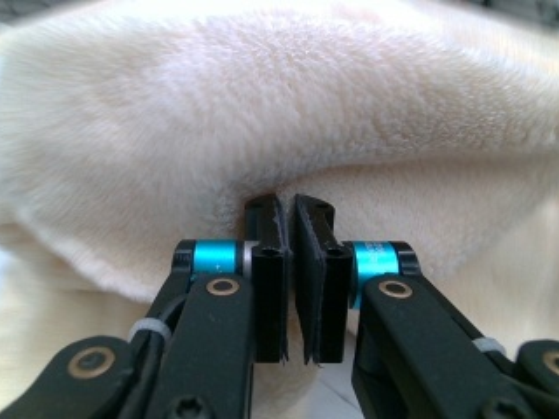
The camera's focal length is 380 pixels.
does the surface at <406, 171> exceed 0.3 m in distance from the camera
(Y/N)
N
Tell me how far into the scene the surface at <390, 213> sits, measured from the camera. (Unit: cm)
14 cm
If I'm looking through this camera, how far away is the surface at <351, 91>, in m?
0.12 m
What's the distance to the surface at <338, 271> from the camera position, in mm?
80 mm
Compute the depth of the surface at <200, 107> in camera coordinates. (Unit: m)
0.12 m
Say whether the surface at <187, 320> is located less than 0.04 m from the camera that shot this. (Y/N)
N
